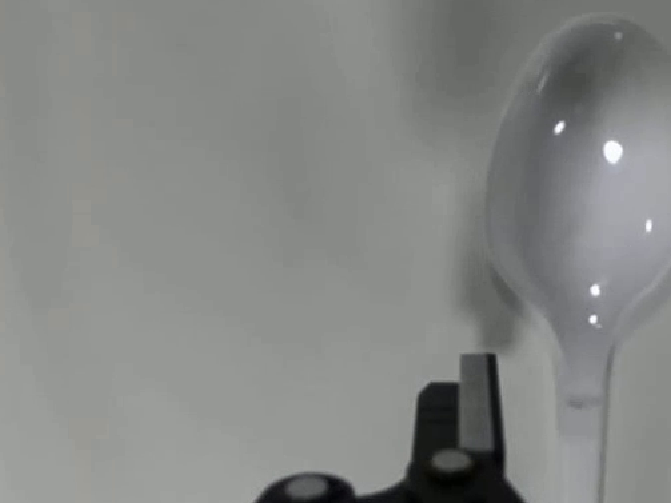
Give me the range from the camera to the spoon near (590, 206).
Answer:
approx. 15.3 centimeters
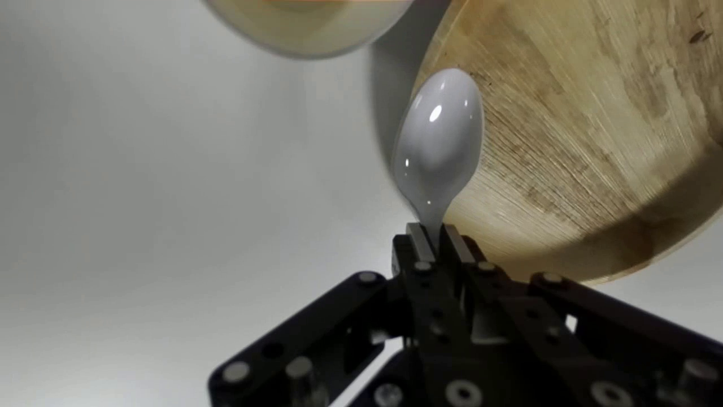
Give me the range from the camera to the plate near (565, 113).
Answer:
approx. 24.5 centimeters
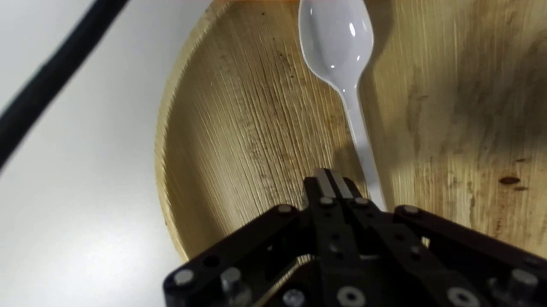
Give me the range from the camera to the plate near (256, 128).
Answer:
approx. 18.5 centimeters
